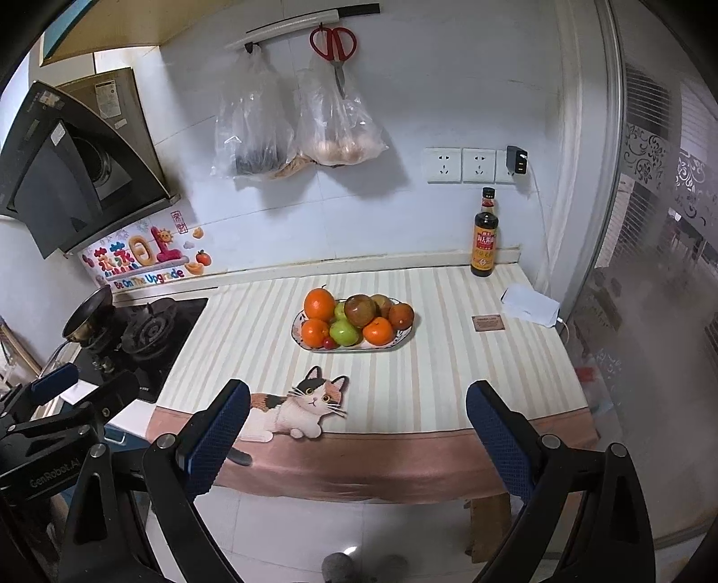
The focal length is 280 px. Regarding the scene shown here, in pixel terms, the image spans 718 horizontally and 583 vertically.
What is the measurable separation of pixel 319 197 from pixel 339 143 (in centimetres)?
20.7

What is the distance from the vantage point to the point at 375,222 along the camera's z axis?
71.7 centimetres

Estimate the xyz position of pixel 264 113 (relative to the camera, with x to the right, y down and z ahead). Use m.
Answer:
(-0.185, -0.386, 0.439)

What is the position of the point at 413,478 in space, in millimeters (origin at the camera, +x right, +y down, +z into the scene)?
(94, 289, 391)

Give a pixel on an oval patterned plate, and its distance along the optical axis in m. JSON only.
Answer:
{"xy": [405, 334], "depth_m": 0.584}

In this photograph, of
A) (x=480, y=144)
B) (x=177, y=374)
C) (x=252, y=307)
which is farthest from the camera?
(x=252, y=307)

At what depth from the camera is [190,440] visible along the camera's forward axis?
7.0 cm

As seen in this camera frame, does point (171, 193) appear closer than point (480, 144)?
No

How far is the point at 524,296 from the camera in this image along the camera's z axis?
61.5cm

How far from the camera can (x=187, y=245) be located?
0.786 m

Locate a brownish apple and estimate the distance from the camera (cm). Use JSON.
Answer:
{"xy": [360, 311], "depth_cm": 55.8}

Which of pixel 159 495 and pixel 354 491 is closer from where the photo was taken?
pixel 159 495

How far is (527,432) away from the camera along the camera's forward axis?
0.072 meters

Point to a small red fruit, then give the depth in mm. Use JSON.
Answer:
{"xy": [328, 343], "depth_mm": 583}

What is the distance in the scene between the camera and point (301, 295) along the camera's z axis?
77.3 centimetres

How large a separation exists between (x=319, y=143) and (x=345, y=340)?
1.345ft

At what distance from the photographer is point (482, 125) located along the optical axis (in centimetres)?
49.9

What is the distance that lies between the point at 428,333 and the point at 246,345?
1.468 feet

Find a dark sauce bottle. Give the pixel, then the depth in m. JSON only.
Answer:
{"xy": [484, 235], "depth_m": 0.636}

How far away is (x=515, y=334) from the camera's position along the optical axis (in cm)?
56.0

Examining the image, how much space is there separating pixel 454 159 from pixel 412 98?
0.179m
